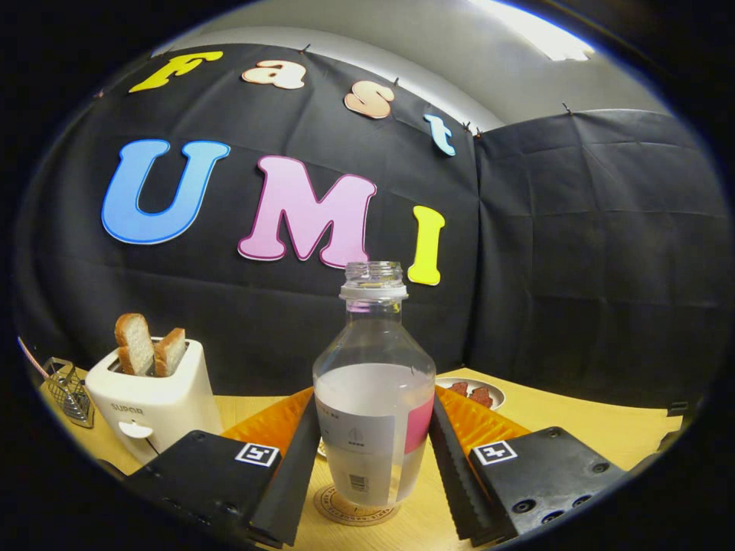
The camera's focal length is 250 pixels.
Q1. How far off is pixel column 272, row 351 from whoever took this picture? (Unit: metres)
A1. 0.511 metres

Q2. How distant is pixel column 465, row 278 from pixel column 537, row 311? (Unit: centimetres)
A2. 36.5 centimetres

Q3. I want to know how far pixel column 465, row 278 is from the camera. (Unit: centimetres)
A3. 103.2 centimetres

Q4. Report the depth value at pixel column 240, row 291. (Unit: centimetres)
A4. 47.6 centimetres

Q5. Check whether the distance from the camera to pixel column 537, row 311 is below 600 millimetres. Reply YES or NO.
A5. NO

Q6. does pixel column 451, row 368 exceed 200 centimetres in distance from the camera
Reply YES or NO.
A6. NO

